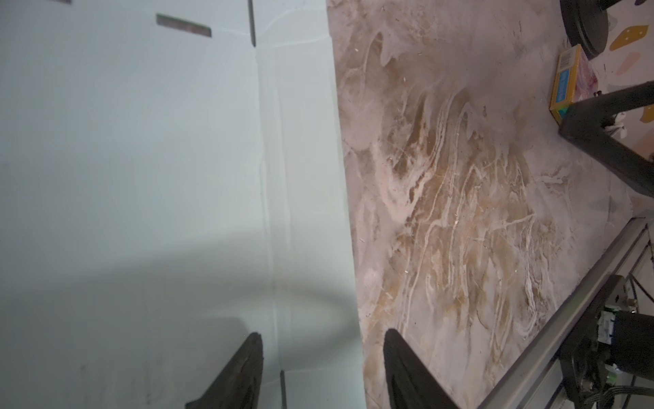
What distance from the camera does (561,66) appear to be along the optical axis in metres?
0.277

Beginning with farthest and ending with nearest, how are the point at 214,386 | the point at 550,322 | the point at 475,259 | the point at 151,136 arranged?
the point at 550,322 > the point at 475,259 > the point at 151,136 > the point at 214,386

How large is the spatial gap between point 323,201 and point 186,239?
66 millimetres

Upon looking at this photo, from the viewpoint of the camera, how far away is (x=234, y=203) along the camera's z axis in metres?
0.103

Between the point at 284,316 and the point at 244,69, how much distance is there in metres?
0.111

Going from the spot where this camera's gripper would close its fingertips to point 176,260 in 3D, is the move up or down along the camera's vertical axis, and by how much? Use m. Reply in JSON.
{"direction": "up", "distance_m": 0.034}

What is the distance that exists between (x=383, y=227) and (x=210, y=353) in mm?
106

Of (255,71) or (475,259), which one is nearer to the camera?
(255,71)

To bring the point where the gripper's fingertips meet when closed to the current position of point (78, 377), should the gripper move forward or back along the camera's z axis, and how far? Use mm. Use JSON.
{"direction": "back", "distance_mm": 17}

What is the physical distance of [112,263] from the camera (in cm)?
8.3

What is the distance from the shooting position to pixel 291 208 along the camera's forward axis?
0.115 meters

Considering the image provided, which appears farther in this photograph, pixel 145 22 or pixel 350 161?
pixel 350 161

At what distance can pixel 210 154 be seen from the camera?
0.100 metres

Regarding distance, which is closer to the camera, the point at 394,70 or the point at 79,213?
the point at 79,213

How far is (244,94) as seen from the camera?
4.25 inches

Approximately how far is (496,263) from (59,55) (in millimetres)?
279

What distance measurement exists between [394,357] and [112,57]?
0.145 metres

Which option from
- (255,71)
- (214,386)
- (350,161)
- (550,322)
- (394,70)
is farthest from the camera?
(550,322)

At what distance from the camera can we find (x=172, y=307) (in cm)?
9.0

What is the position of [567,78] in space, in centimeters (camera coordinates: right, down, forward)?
(28.0, -14.7, 26.4)

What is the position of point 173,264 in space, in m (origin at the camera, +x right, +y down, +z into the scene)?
(-0.059, 0.018, 0.091)

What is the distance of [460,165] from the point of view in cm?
18.1

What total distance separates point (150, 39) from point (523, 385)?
0.343m

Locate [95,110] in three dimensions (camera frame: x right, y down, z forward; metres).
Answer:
(-0.082, -0.036, 0.084)

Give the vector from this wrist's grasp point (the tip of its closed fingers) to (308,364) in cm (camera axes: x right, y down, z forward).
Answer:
(-0.6, 1.8, 1.9)

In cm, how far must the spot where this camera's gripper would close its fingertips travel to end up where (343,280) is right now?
3.7

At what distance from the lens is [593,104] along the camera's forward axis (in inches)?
4.46
